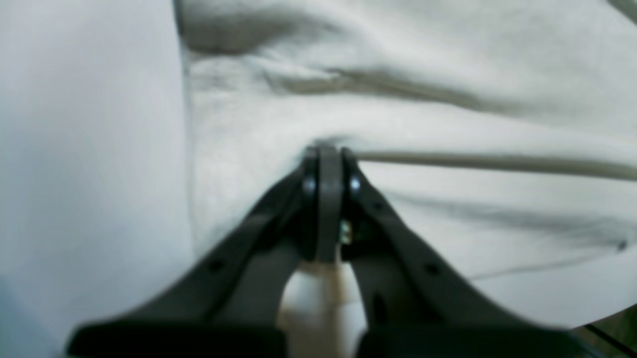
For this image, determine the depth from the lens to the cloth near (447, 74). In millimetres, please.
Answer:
131 mm
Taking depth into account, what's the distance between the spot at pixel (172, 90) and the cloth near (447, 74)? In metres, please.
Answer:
0.123 m
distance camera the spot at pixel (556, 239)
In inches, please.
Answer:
6.7 in
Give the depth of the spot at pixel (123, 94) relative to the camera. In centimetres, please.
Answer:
10.0 cm
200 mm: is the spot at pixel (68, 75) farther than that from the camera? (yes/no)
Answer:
No
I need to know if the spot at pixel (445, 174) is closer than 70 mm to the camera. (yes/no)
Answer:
No
